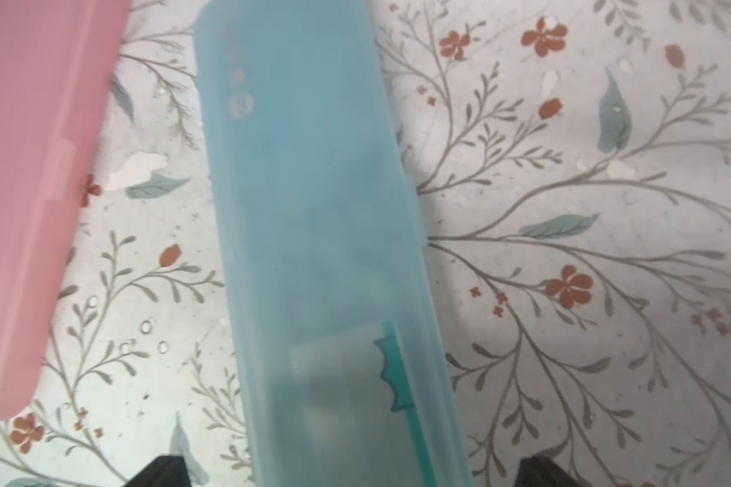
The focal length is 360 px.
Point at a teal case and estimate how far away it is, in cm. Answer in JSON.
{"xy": [293, 21], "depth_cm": 16.8}
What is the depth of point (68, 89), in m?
0.16
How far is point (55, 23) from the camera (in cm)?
17.0
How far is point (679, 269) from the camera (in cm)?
13.3
